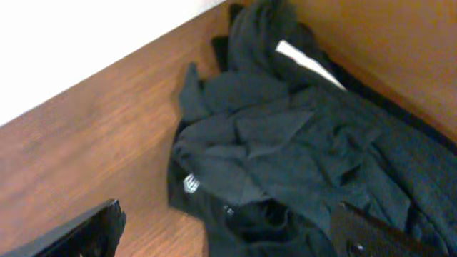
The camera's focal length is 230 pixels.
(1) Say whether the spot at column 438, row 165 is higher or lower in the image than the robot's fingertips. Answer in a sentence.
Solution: In the image, the spot at column 438, row 165 appears higher than the robot's fingertips.
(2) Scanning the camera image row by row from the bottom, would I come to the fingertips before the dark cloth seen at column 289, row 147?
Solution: Yes.
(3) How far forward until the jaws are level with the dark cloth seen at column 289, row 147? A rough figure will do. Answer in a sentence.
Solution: The gripper's remaining advance to be level with the dark cloth seen at column 289, row 147 is 12 cm.
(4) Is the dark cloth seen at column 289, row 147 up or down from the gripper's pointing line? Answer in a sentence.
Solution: In the gripper frame, the vertical direction toward the dark cloth seen at column 289, row 147 is down.
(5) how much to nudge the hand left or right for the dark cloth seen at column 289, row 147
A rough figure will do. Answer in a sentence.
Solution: Relative to the jaws, the side-to-side position of the dark cloth seen at column 289, row 147 is 6 cm right.
